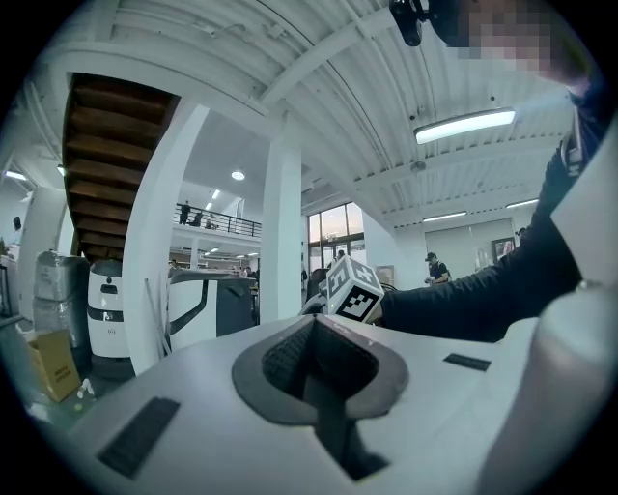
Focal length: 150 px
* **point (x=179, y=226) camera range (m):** 4.1
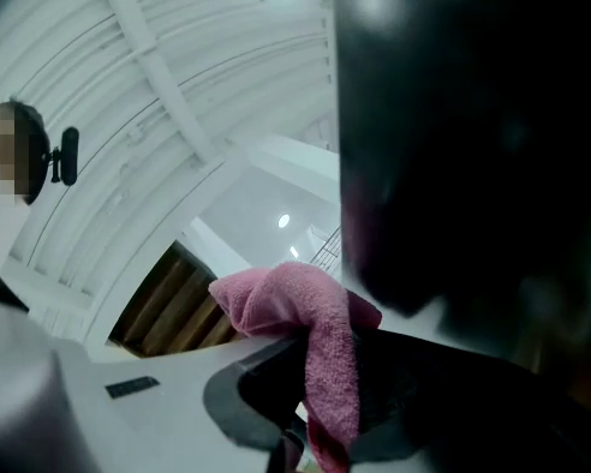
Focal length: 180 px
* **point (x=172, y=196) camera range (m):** 1.3
